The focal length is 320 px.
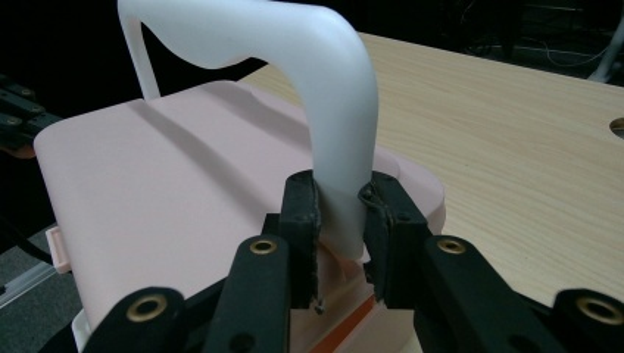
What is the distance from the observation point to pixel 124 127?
20.3cm

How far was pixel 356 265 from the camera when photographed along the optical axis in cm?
10.6

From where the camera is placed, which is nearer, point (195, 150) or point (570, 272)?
point (195, 150)

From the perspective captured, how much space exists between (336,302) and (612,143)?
0.411 metres

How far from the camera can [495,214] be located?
12.16 inches

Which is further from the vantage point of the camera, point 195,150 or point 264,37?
point 195,150

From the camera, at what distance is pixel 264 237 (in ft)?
0.240

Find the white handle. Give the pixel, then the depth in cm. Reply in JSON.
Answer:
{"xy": [295, 66], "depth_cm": 8.3}

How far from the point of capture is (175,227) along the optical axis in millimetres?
119

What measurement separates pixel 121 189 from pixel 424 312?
0.141 metres

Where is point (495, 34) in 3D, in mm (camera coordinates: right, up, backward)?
(1018, 787, -1748)

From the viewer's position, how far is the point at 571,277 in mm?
256

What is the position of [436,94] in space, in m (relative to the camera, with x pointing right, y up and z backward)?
(0.183, 0.120, -0.465)

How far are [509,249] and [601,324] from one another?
10.44 inches

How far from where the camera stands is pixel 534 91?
0.431m

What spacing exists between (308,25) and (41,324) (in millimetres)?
1377

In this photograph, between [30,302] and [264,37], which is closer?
[264,37]

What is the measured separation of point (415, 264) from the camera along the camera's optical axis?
75 millimetres
